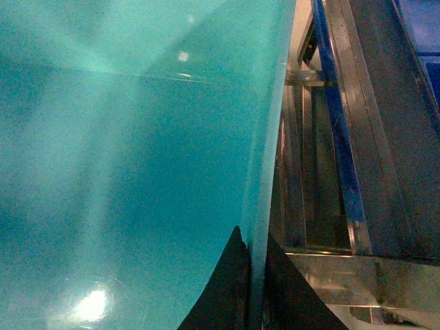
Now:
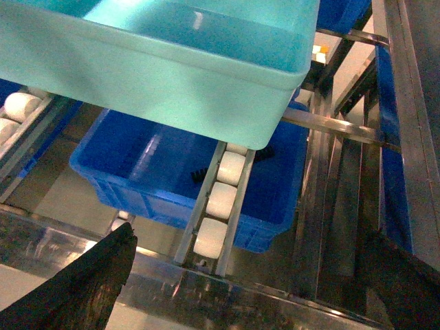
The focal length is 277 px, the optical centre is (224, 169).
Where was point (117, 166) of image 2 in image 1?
hidden
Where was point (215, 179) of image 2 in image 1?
hidden
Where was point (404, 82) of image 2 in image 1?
[338, 15]
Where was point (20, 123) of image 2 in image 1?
out of view
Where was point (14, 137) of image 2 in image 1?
out of view
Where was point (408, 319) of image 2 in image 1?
on the gripper
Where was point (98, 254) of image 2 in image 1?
on the gripper
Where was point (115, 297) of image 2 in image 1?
on the gripper
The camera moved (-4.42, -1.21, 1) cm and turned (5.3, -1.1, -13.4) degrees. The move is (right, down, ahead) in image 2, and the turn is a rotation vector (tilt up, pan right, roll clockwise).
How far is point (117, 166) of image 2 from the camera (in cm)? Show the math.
Match in image 1: hidden, so can't triangulate
Estimated depth ≈ 66.7 cm
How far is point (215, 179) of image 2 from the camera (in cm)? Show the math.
Match in image 1: hidden, so can't triangulate
Estimated depth ≈ 26.6 cm
